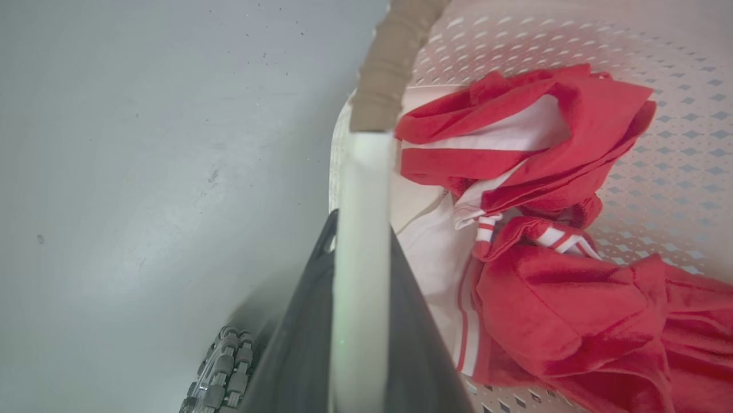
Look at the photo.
What depth does the camera see the spot at 426,136 at? I need it in mm. Tell me briefly. Roughly 209 millimetres from the viewpoint.
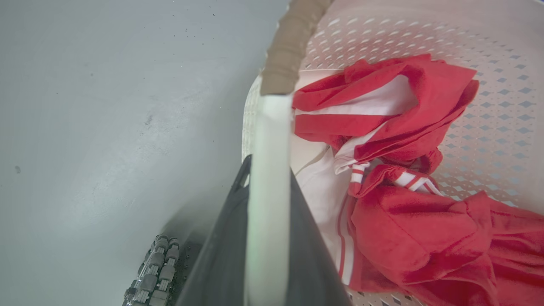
What depth does the camera see the spot at 400,134 at? I need it in mm. Tell me briefly. Roughly 198 millimetres from the viewpoint.
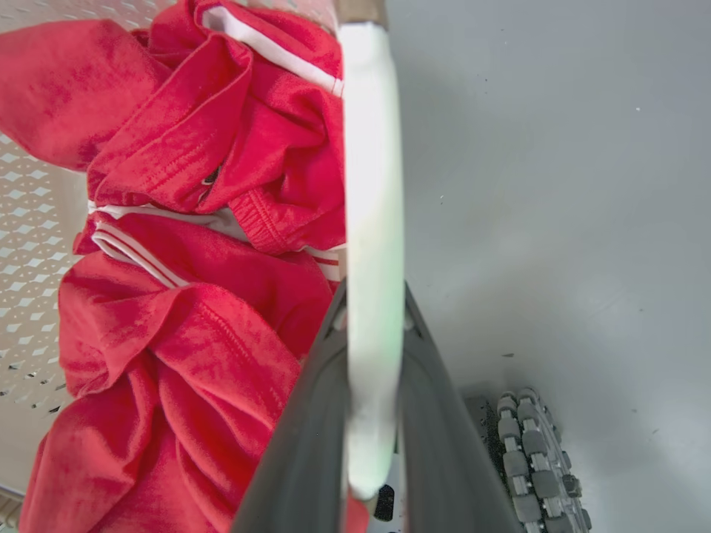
What depth does the camera see the spot at 38,119 at? I need it in mm. Tell me briefly. Roughly 177 millimetres from the viewpoint.
